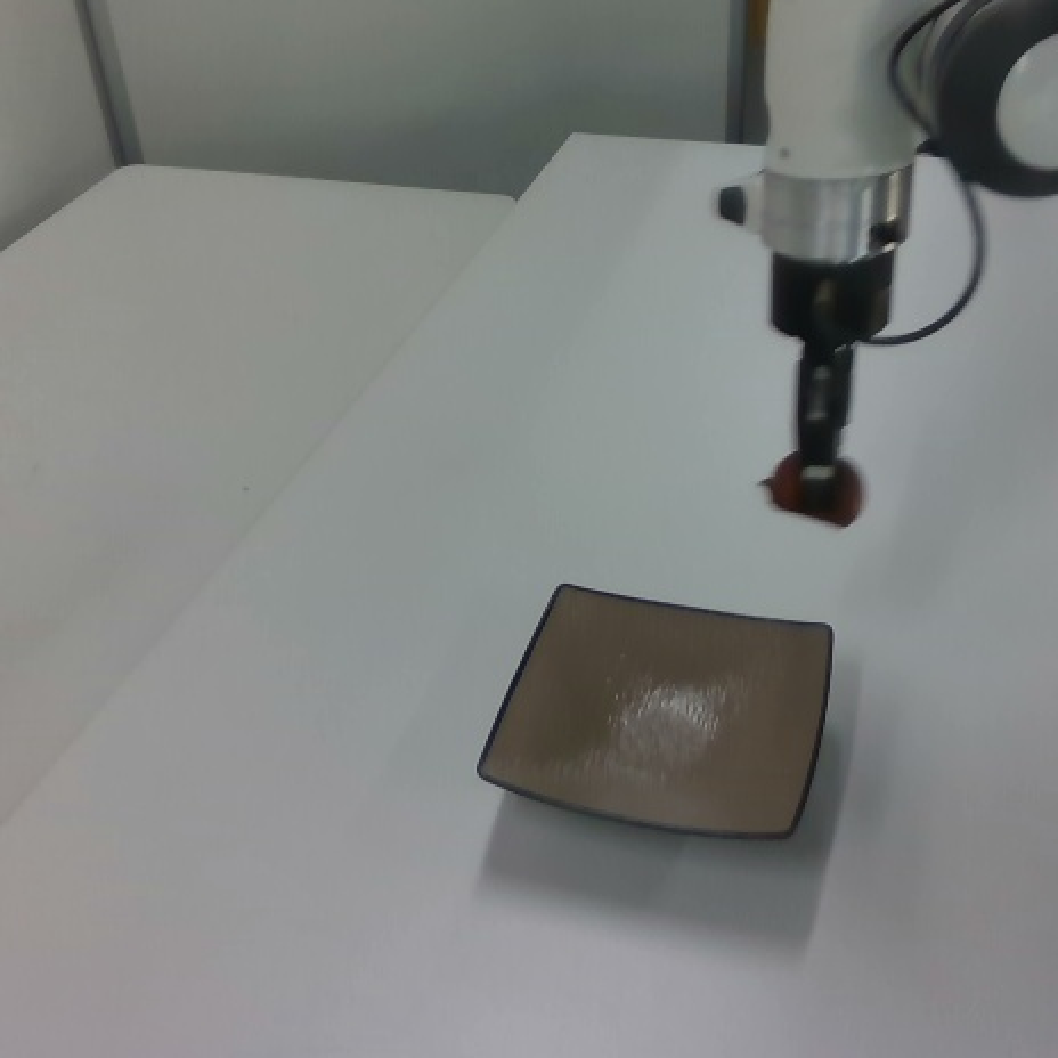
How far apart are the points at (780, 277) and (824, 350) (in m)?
0.05
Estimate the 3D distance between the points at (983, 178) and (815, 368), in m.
0.17
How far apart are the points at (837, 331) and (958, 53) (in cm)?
18.6
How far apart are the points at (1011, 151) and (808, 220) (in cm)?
13.7
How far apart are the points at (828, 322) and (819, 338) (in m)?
0.01
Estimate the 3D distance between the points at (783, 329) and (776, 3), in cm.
19.3
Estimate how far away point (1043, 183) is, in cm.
71.6
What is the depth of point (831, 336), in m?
0.85
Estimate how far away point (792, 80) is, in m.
0.79
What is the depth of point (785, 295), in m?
0.85
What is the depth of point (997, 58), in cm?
69.2
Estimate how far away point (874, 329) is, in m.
0.85
